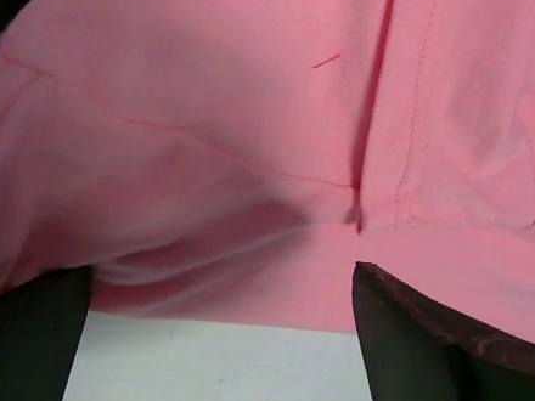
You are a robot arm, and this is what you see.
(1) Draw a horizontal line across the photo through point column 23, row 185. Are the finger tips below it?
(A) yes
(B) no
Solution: A
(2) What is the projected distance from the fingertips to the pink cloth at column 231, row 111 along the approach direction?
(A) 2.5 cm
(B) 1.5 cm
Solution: A
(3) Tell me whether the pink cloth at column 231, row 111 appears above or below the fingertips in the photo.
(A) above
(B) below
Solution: A
